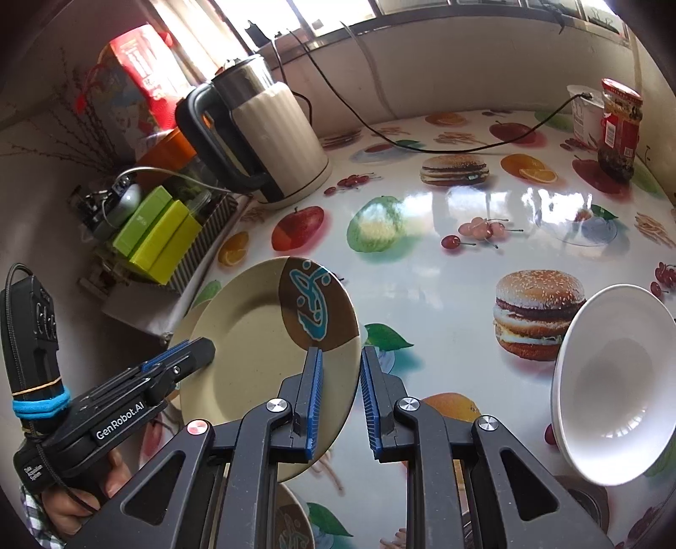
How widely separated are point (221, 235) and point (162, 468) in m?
0.480

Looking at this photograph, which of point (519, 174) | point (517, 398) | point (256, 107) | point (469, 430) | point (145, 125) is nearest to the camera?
point (469, 430)

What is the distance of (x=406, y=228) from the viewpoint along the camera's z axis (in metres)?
0.266

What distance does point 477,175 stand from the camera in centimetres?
26.7

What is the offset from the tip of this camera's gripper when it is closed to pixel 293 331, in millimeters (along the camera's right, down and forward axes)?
(-27, -10, 21)

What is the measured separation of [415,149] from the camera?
1.127ft

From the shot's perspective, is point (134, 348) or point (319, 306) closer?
point (319, 306)

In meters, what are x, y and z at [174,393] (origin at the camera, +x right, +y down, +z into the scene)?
(-0.200, 0.131, 0.253)

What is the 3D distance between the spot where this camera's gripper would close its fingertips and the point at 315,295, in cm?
3.8

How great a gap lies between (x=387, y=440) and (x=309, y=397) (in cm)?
3.1

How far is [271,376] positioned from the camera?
0.478 ft

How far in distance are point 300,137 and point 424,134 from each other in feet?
0.688

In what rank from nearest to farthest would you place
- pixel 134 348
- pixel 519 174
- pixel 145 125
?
pixel 519 174 < pixel 145 125 < pixel 134 348

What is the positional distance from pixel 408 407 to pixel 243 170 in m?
0.367

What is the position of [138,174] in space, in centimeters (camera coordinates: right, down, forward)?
(-43.9, -24.6, 40.6)

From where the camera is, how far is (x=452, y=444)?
62 millimetres

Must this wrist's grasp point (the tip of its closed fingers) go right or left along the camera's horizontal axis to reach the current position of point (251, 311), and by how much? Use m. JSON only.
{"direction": "left", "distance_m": 0.062}

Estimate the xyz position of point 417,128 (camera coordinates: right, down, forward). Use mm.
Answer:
(143, -281, 385)

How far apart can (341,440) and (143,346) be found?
1.087 m

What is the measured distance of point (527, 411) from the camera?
0.130 meters

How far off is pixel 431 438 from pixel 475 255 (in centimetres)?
19.8

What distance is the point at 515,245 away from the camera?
20.1cm

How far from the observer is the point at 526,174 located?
237 millimetres

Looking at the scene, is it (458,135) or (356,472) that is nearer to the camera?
(356,472)

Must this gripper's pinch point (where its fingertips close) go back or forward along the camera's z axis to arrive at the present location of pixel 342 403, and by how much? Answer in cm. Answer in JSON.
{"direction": "back", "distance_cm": 2.2}

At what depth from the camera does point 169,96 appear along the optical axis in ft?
1.165

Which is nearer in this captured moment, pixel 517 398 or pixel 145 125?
pixel 517 398
